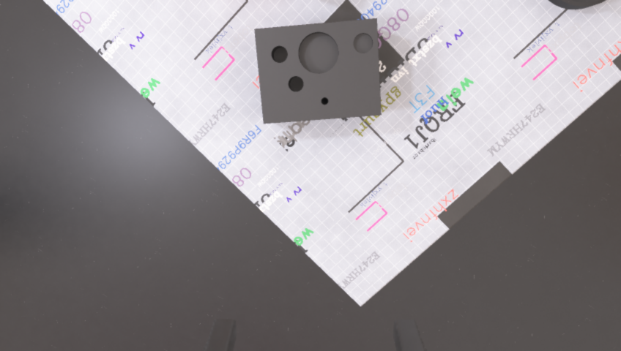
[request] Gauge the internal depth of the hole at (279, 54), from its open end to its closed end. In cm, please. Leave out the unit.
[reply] 2
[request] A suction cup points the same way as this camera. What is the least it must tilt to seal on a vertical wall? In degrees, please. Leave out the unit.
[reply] 79
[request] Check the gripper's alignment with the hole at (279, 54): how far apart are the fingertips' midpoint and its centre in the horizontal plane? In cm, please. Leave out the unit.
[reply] 13
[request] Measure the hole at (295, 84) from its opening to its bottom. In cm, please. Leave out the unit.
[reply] 2
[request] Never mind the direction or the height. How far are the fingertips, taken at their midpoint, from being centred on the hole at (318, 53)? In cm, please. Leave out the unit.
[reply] 12
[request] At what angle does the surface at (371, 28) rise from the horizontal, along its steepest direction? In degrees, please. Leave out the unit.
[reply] 0
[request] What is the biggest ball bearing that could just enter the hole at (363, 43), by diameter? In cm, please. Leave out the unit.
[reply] 2
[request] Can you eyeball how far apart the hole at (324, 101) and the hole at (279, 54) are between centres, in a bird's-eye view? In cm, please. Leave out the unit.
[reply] 6
